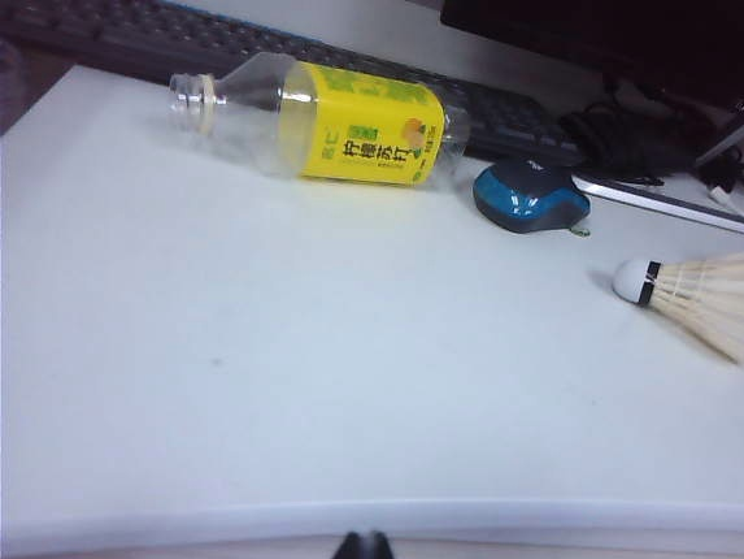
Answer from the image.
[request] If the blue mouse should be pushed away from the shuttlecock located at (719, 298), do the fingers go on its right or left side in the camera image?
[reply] right
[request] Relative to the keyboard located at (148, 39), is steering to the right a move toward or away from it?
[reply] away from
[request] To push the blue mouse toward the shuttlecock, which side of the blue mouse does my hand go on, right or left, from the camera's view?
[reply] left
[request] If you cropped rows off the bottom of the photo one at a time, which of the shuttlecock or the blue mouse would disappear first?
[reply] the shuttlecock
